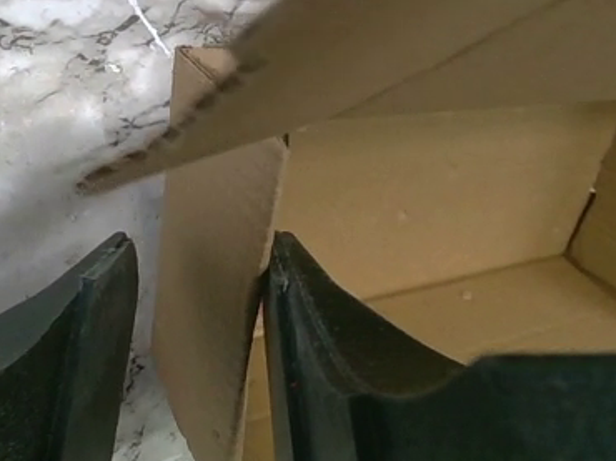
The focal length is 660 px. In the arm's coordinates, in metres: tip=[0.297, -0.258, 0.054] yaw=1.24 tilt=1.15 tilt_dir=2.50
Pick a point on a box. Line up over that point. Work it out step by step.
Box: pixel (480, 127)
Going straight down, the gripper lands at: (197, 246)
Offset right in the image ≈ 0.110 m
Offset up in the image ≈ 0.042 m
Image right, in the arm's axes = (cos(yaw), sin(yaw)) = (cos(1.24), sin(1.24)) = (0.325, 0.946)
Image up, in the arm's axes = (-sin(yaw), cos(yaw)) = (-0.946, 0.325)
Move = offset right × image right + offset up × image up = 0.110 × (0.325, 0.946) + 0.042 × (-0.946, 0.325) = (-0.004, 0.118) m
Goal = tip + move = (0.297, -0.258) + (-0.004, 0.118) = (0.293, -0.140) m
Length of the move = √((-0.004)² + 0.118²) = 0.118 m
Lined up before moving (within 0.02 m)? 0.118 ≥ 0.02, so no
